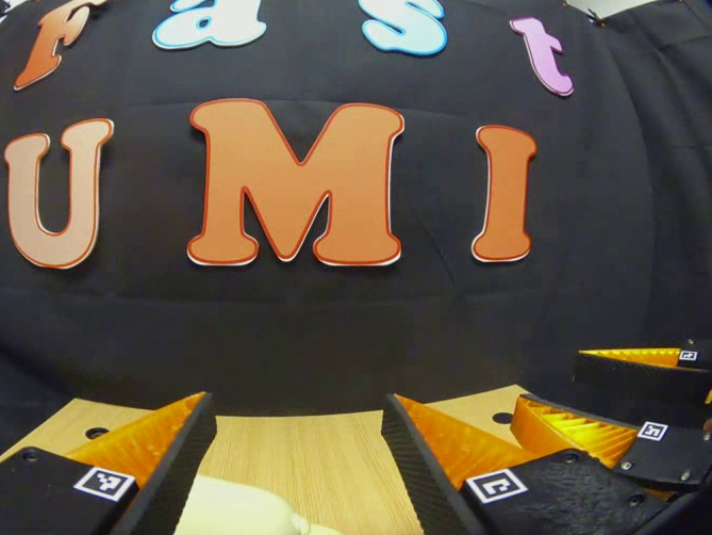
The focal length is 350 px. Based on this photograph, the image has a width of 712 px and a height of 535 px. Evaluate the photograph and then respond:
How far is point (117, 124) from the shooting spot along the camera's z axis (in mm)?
482

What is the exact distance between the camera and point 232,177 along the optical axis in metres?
0.553

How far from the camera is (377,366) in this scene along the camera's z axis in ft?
2.315

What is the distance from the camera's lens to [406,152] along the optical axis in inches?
23.78

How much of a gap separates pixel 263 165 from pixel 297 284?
0.833 ft

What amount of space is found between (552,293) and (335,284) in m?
0.549

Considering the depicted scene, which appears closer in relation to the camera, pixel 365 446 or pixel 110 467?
pixel 110 467

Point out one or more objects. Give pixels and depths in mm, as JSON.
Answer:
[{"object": "wooden table", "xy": [303, 453], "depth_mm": 551}]

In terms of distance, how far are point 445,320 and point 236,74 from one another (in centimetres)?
69.9

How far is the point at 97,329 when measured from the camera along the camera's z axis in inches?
22.47

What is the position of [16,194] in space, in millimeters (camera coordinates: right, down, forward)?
(-741, -177, 453)

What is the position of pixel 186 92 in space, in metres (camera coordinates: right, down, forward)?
(-0.304, -0.373, 0.499)

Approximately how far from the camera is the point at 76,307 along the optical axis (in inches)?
21.60

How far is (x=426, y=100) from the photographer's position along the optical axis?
0.587 meters

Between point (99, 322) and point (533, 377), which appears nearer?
point (99, 322)

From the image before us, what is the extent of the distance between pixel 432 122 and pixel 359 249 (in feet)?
1.040

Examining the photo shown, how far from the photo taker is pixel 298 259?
61.5 centimetres

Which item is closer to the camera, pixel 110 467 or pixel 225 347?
pixel 110 467
